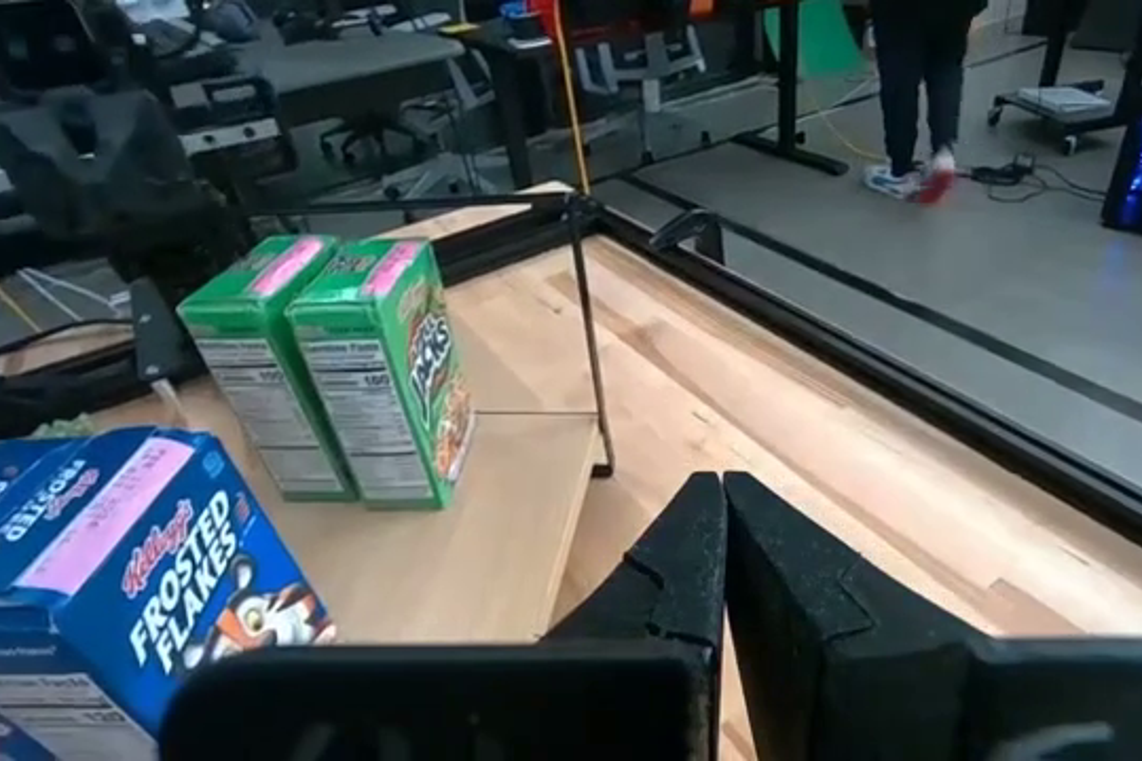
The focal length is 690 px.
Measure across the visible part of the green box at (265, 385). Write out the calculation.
True span ≈ 12.0 cm
Opposite edges: (255, 247), (273, 479)
Span in pixels = √((273 − 255)² + (479 − 247)²) = 233 px
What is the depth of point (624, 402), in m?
0.495
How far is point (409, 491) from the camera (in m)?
0.349
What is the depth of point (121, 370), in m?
0.548
